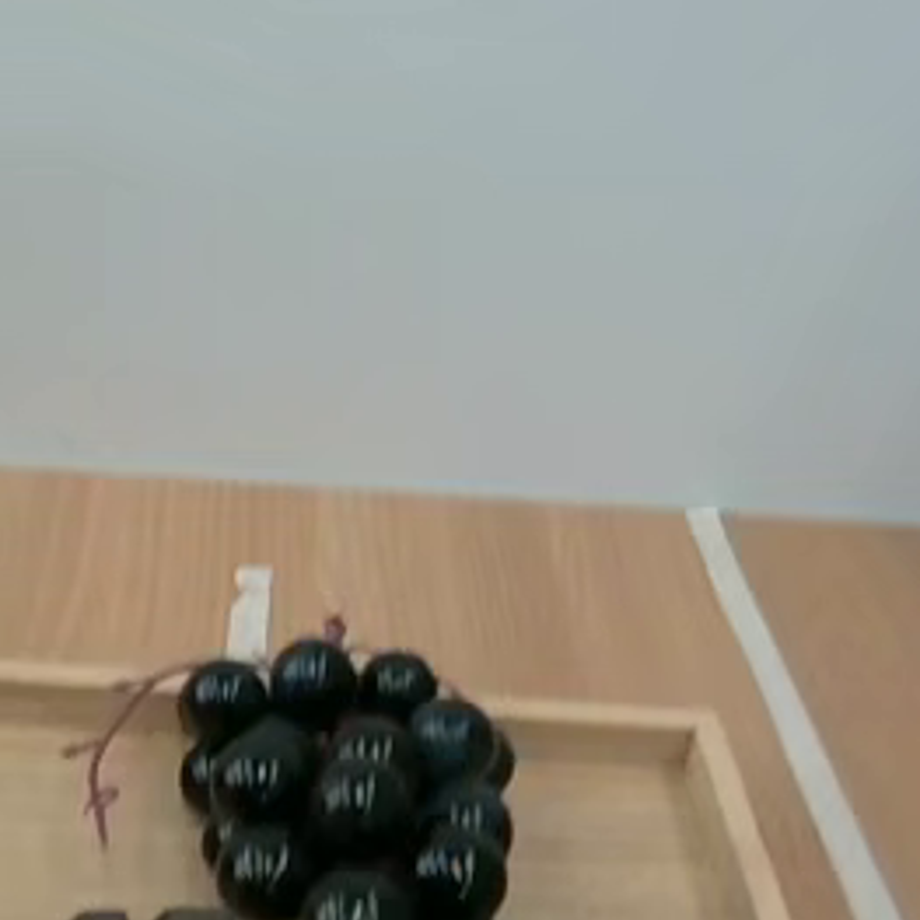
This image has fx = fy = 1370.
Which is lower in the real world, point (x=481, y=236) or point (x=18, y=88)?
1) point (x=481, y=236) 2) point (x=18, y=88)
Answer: 1) point (x=481, y=236)
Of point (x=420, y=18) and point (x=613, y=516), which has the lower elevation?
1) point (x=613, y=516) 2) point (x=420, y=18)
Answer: 1) point (x=613, y=516)
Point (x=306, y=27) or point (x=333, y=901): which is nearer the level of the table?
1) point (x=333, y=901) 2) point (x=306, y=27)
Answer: 1) point (x=333, y=901)
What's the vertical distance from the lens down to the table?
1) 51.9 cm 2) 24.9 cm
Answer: 2) 24.9 cm
